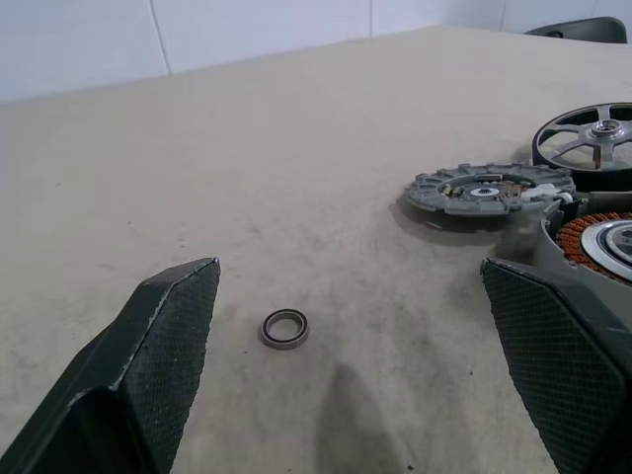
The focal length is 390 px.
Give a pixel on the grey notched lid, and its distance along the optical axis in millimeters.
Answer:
[486,190], 219 millimeters

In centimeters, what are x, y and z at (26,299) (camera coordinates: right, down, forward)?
(-14.7, 3.1, 19.6)

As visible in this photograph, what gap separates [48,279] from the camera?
0.208 meters

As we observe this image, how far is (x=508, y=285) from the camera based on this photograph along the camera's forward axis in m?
0.090

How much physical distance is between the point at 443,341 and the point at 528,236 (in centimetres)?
9.2

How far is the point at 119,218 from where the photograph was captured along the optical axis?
256 mm

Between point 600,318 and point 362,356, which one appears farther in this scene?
point 362,356

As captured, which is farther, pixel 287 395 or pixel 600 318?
pixel 287 395

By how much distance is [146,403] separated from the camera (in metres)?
0.063

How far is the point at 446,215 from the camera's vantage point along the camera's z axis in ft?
0.760

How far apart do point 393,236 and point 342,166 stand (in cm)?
9.8

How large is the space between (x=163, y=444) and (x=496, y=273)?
8.1 cm

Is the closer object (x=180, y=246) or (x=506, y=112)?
(x=180, y=246)

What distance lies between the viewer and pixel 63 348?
16.9 centimetres

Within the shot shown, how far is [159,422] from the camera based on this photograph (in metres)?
0.067

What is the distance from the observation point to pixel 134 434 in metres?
0.060

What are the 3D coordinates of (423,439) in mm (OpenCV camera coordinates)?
(35, 66, 127)

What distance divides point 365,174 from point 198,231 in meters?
0.124
